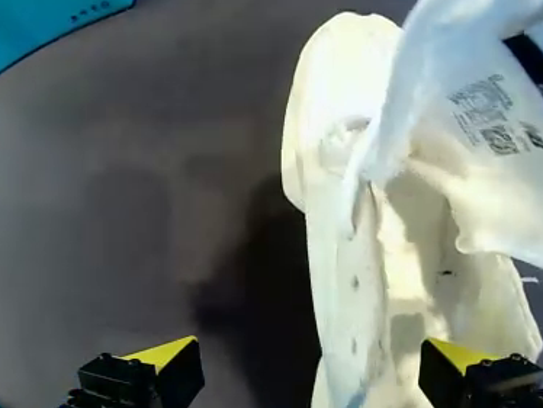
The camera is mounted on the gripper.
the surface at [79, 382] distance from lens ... 18.1 cm
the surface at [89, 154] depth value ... 21.1 cm
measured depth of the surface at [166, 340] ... 18.1 cm
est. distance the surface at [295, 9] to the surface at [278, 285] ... 21.2 cm
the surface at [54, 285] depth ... 19.6 cm
